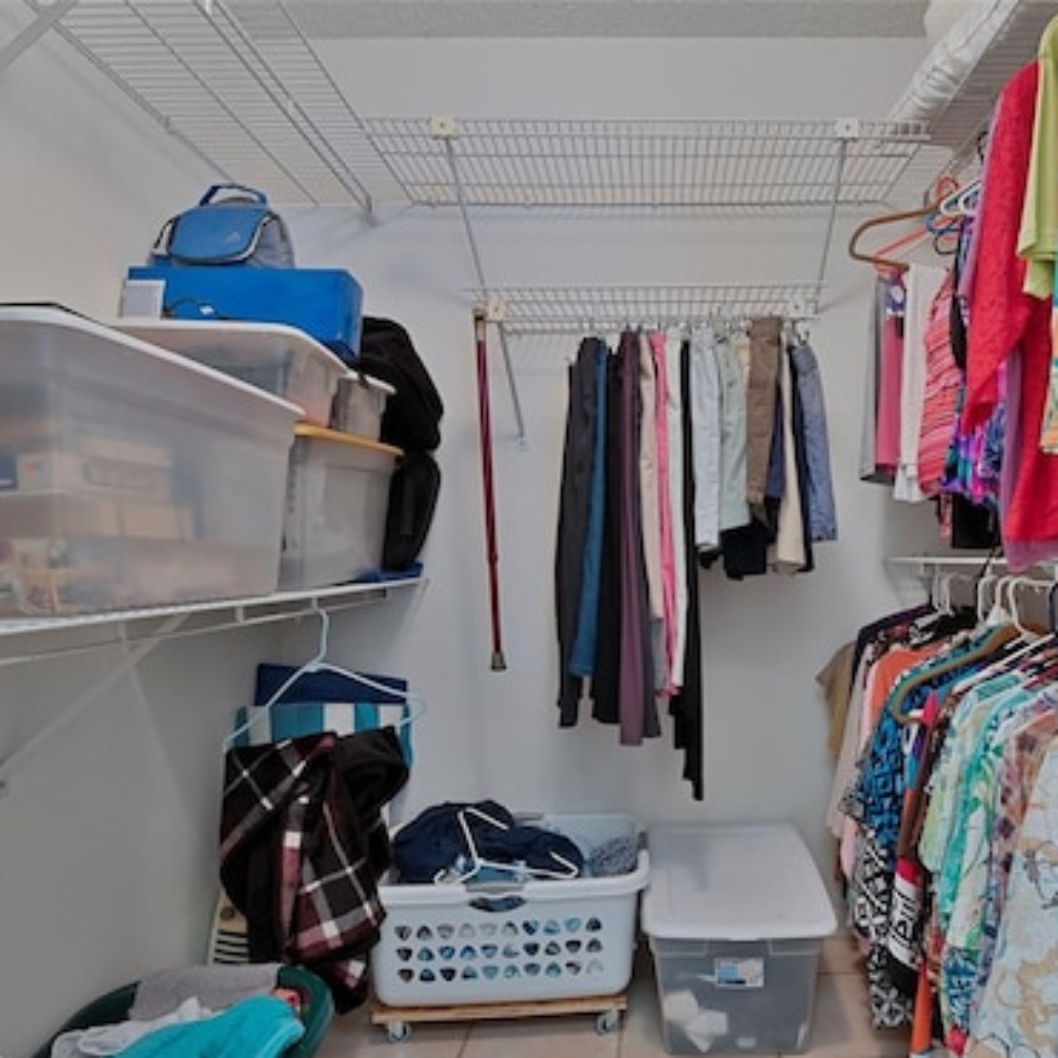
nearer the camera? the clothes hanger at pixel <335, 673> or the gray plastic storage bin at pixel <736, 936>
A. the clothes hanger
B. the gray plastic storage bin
B.
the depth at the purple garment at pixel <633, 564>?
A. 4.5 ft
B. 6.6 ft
B.
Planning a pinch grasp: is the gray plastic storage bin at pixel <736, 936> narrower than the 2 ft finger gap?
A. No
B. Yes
B.
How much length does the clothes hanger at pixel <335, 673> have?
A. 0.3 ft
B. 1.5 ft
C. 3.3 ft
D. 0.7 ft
B.
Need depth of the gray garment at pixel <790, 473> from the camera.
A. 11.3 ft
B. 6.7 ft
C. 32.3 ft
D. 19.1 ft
B.
